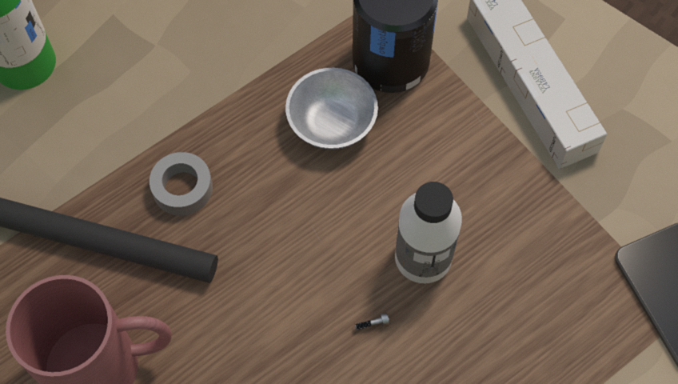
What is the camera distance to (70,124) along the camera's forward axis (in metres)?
1.002

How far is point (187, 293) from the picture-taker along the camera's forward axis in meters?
0.931

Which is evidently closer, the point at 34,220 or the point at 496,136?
the point at 34,220

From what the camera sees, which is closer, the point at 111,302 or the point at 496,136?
the point at 111,302

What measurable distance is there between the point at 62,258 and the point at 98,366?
0.170m

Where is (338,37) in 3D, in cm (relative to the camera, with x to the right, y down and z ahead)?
(0.0, -15.0, 104.1)

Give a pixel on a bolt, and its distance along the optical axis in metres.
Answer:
(374,322), 0.910 metres

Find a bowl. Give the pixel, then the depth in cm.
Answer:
(331, 108), 100.3 cm

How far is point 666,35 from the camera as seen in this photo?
190.5 centimetres

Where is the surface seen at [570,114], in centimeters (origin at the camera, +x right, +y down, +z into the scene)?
(20.7, -6.9, 96.2)

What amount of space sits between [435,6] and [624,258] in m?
0.274

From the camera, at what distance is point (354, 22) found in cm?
95.3

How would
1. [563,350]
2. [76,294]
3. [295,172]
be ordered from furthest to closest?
[295,172] > [563,350] > [76,294]

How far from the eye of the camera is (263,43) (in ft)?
3.409

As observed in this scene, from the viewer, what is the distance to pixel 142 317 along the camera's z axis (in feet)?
2.698

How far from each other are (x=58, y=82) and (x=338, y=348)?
0.373 m

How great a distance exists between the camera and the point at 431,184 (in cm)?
84.0

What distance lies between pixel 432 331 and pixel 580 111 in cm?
24.0

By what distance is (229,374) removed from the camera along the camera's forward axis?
90.0 cm
